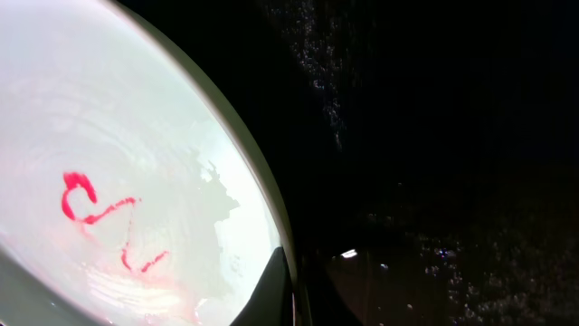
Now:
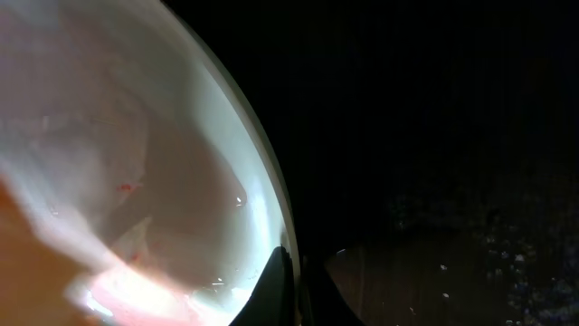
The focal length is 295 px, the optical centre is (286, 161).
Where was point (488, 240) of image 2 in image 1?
[420, 237]
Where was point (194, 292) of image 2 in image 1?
[169, 293]
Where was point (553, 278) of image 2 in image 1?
[484, 272]
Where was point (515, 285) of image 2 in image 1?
[452, 280]
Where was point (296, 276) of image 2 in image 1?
on the gripper
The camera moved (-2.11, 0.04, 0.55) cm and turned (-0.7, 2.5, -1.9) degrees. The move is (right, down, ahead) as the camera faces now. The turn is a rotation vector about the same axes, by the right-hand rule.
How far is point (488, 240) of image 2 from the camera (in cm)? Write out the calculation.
Match in image 1: (420, 237)
Lens distortion: small
Without the rotation = (420, 237) rotated by (0.7, -2.5, 1.9) degrees = (402, 236)
Disparity in x = 402 - 488 = -86 px
Pixels from centre = 402 - 286 = 116 px
Depth = (focal length · move right - pixels from centre · move ahead) / disparity = (295 · (-2.11) - 116 · 0.55) / (-86) = (-622.45 - 63.8) / (-86) = -686.25 / (-86) = 8.0 cm
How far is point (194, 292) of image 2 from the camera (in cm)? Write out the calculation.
Match in image 1: (169, 293)
Lens distortion: small
Without the rotation = (169, 293) rotated by (0.7, -2.5, 1.9) degrees = (150, 287)
Disparity in x = 150 - 194 = -44 px
Pixels from centre = 150 - 286 = -136 px
Depth = (focal length · move right - pixels from centre · move ahead) / disparity = (295 · (-2.11) - (-136) · 0.55) / (-44) = (-622.45 - (-74.8)) / (-44) = -547.65 / (-44) = 12.4 cm
